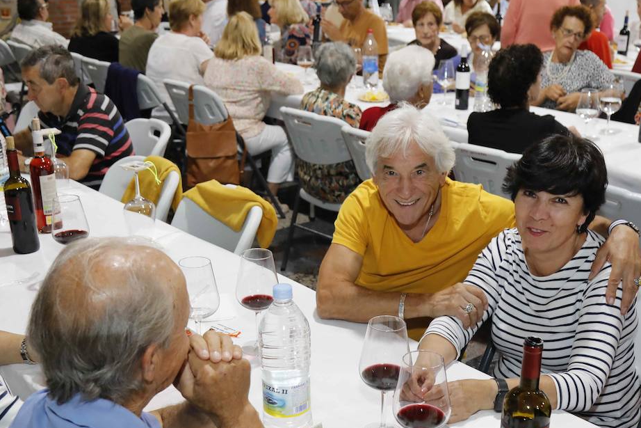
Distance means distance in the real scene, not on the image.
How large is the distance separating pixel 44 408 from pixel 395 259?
1.44 metres

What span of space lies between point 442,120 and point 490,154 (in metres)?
1.10

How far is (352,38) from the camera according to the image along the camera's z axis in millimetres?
6277

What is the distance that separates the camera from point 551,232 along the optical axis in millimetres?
1889

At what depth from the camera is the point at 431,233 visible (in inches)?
93.4

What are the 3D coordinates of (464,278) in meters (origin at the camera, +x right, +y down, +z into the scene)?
(0.47, 0.21, 2.48)

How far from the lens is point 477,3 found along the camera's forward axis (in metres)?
7.92

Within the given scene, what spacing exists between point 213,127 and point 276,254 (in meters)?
0.86

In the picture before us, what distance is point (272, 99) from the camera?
16.9 ft

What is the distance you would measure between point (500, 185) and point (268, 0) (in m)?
5.40

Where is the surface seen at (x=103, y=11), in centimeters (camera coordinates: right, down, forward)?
(-180, -168, 653)

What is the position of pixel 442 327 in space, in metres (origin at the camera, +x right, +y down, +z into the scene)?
(0.32, 0.29, 1.96)

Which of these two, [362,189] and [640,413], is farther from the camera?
[362,189]

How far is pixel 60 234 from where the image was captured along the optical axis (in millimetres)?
2468

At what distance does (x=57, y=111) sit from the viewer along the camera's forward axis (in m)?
3.58

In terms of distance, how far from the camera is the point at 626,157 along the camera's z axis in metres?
3.62

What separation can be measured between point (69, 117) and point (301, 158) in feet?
3.96

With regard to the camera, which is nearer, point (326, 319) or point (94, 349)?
point (94, 349)

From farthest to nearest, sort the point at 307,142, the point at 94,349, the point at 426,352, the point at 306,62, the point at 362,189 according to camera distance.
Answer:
the point at 306,62 > the point at 307,142 > the point at 362,189 > the point at 426,352 > the point at 94,349

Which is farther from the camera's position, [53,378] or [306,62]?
[306,62]

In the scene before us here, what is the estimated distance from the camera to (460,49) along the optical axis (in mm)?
6887

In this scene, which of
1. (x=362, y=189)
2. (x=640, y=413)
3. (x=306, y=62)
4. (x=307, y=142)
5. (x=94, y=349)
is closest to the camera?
(x=94, y=349)

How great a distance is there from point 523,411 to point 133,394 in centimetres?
61
